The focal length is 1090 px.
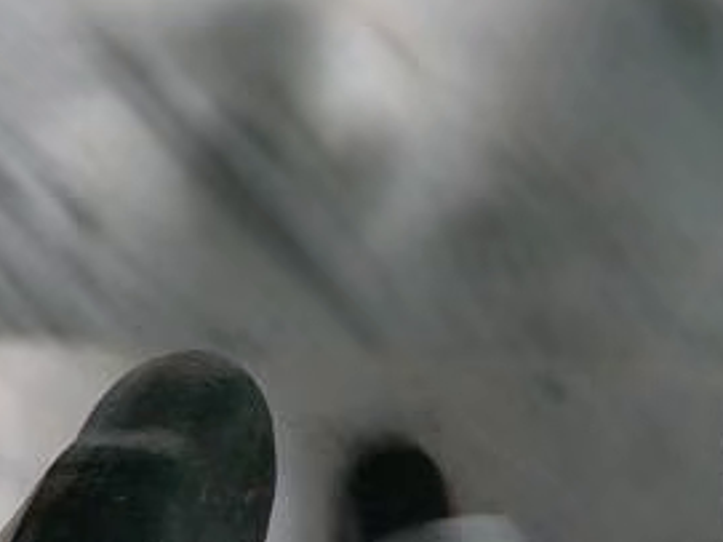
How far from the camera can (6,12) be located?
0.668 m

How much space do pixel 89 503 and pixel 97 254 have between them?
0.598 m

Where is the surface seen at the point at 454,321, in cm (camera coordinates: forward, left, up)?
(65.0, -5.7, -3.0)

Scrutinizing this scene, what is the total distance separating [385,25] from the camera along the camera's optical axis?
67.1 cm

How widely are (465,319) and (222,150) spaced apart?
17.5 cm

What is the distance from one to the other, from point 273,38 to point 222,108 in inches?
2.05

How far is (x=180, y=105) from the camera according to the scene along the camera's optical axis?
2.174 feet

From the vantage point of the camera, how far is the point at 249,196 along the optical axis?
0.657 metres

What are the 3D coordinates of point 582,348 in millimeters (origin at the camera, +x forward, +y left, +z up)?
(649, -134, -46)

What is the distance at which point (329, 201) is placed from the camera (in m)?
0.657

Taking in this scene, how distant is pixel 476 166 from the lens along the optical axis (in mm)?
662

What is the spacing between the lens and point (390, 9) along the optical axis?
0.672 meters

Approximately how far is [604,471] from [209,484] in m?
0.592

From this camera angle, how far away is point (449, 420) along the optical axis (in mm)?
642

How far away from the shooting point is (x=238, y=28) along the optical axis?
2.193 feet

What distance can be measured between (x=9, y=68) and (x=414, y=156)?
0.245 metres

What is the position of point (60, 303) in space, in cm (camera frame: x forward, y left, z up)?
(64.9, 17.4, -1.9)
